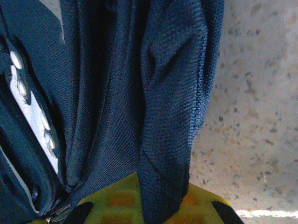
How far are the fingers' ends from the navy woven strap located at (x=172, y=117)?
about 4.3 cm
